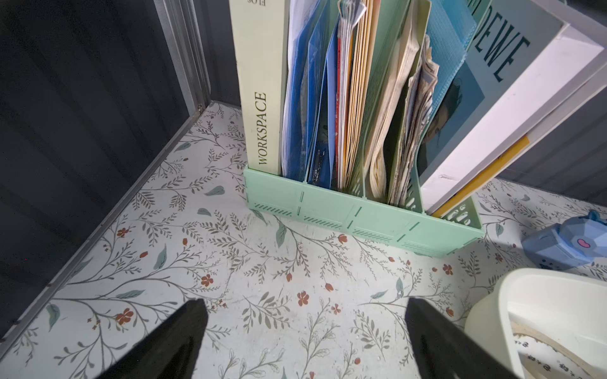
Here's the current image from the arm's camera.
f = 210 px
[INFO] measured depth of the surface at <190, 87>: 46.6 centimetres.
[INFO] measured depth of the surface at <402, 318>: 28.4 centimetres.
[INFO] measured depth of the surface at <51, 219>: 27.5 centimetres.
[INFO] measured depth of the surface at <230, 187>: 36.0 centimetres.
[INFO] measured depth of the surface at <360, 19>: 18.7 centimetres.
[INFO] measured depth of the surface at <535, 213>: 42.7 centimetres.
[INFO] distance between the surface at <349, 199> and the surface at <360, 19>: 17.6 centimetres.
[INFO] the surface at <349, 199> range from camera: 27.5 centimetres.
